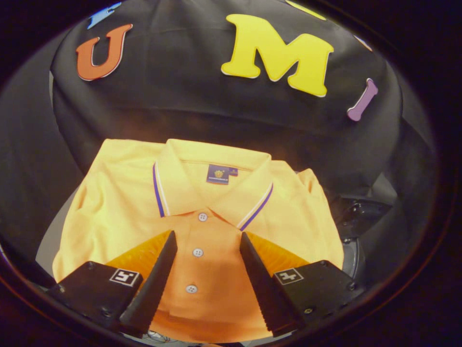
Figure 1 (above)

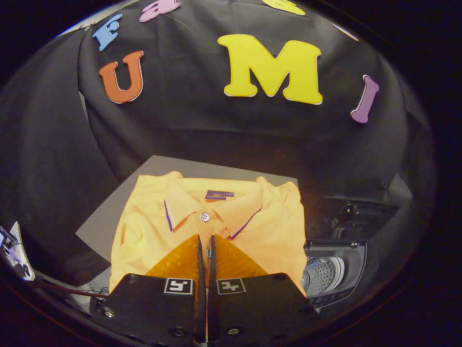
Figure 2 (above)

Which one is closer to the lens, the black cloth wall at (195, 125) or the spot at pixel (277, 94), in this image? spot at pixel (277, 94)
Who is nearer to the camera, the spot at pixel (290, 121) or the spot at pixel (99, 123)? spot at pixel (290, 121)
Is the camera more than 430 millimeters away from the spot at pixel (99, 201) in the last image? Yes.
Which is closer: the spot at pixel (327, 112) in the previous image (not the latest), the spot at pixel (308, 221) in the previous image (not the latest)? spot at pixel (308, 221) in the previous image (not the latest)
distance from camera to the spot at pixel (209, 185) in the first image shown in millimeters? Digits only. 203
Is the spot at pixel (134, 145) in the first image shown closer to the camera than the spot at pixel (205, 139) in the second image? Yes.
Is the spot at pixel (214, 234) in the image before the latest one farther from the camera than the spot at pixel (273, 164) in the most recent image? No.
